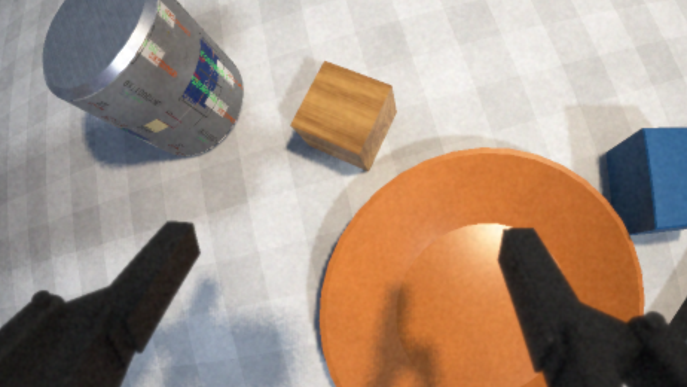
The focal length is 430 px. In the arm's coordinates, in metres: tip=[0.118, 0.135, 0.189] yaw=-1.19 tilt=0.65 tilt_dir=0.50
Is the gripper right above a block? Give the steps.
Block: pixel (668, 180)
Where the gripper would land if lowered straight down: (385, 254)
Offset right in the picture ≈ 0.141 m
Offset up in the picture ≈ 0.029 m
Picture right, in the arm's axes = (cos(yaw), sin(yaw)) = (cos(-1.19), sin(-1.19)) = (0.372, -0.928)
Picture up, in the arm's axes = (-sin(yaw), cos(yaw)) = (0.928, 0.372)
Move = offset right × picture right + offset up × picture up = 0.141 × (0.372, -0.928) + 0.029 × (0.928, 0.372) = (0.079, -0.120) m
Goal = tip + move = (0.118, 0.135) + (0.079, -0.120) = (0.197, 0.015) m
Distance to move = √(0.079² + (-0.120)²) = 0.144 m
Lined up (within 0.02 m)? 0.144 ≥ 0.02, so no
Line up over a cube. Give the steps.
Cube: pixel (345, 115)
Where the gripper would land if lowered straight down: (385, 254)
Offset right in the picture ≈ -0.018 m
Offset up in the picture ≈ 0.066 m
Picture right, in the arm's axes = (cos(yaw), sin(yaw)) = (cos(-1.19), sin(-1.19)) = (0.372, -0.928)
Picture up, in the arm's axes = (-sin(yaw), cos(yaw)) = (0.928, 0.372)
Move = offset right × picture right + offset up × picture up = -0.018 × (0.372, -0.928) + 0.066 × (0.928, 0.372) = (0.055, 0.041) m
Goal = tip + move = (0.118, 0.135) + (0.055, 0.041) = (0.173, 0.176) m
Distance to move = √(0.055² + 0.041²) = 0.069 m
Lined up to begin with (within 0.02 m)? 0.069 ≥ 0.02, so no
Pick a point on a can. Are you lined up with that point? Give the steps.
Can: pixel (142, 63)
Where the gripper would land if lowered straight down: (385, 254)
Offset right in the picture ≈ -0.096 m
Offset up in the picture ≈ 0.073 m
Picture right, in the arm's axes = (cos(yaw), sin(yaw)) = (cos(-1.19), sin(-1.19)) = (0.372, -0.928)
Picture up, in the arm's axes = (-sin(yaw), cos(yaw)) = (0.928, 0.372)
Move = offset right × picture right + offset up × picture up = -0.096 × (0.372, -0.928) + 0.073 × (0.928, 0.372) = (0.032, 0.116) m
Goal = tip + move = (0.118, 0.135) + (0.032, 0.116) = (0.150, 0.251) m
Distance to move = √(0.032² + 0.116²) = 0.120 m
Lined up (within 0.02 m)? 0.120 ≥ 0.02, so no
